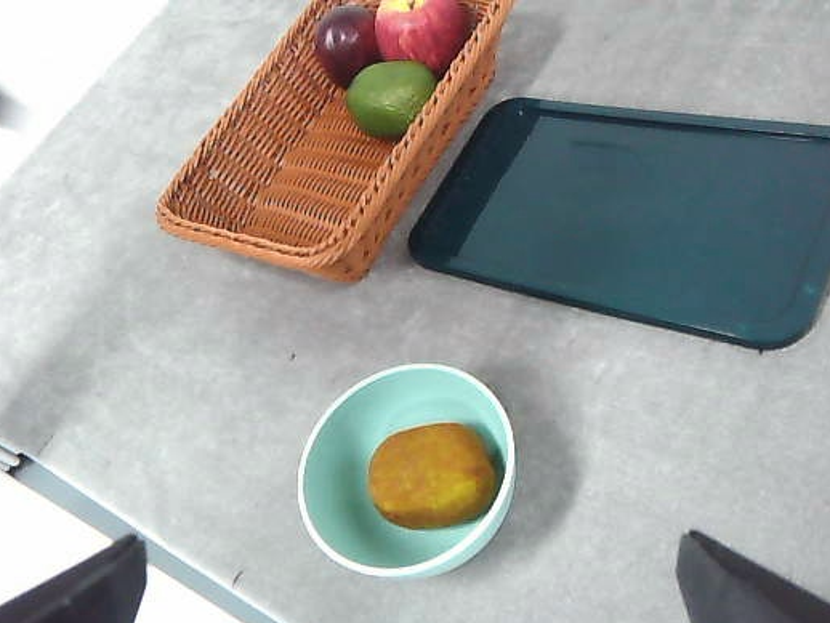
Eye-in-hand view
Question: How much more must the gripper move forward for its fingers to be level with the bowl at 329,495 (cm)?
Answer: 25.0 cm.

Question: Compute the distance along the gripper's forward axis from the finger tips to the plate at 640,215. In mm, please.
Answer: The plate at 640,215 is 369 mm ahead.

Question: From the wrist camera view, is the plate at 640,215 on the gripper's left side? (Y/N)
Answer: N

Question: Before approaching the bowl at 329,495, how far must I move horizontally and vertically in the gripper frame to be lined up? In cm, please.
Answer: Move the gripper 4.7 cm to the left and 13.3 cm down.

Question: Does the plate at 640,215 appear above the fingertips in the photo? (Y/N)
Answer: Y.

